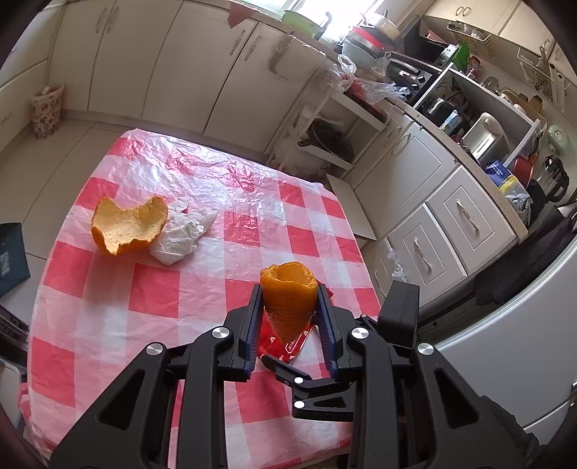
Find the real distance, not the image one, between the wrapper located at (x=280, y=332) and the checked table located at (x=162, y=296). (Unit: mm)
151 mm
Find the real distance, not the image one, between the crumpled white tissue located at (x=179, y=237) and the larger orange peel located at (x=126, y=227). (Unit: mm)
71 mm
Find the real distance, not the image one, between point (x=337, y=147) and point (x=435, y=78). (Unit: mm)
768 mm
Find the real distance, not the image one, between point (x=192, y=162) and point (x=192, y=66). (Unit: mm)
800 mm
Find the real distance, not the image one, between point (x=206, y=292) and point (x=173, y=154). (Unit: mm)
249 mm
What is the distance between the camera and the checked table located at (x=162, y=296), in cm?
20 cm
